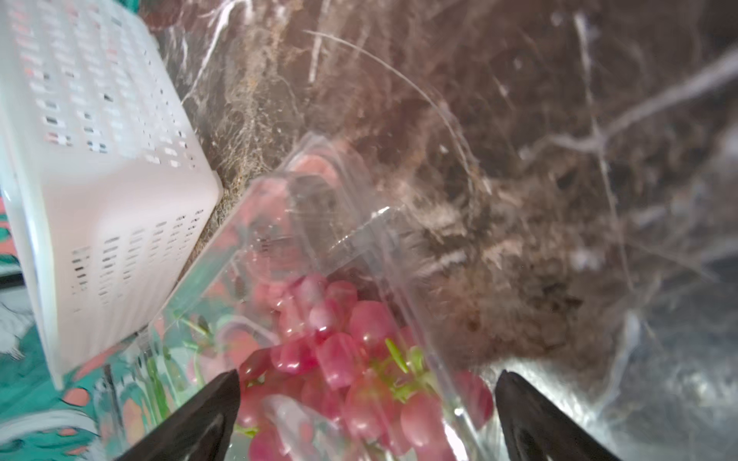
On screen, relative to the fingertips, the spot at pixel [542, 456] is lower.
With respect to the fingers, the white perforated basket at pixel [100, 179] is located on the left.
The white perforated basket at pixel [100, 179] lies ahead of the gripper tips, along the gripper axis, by 68 mm.
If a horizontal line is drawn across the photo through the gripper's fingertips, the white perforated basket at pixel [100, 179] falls above it.
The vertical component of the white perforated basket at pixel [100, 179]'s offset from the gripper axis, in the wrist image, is 53 mm up.
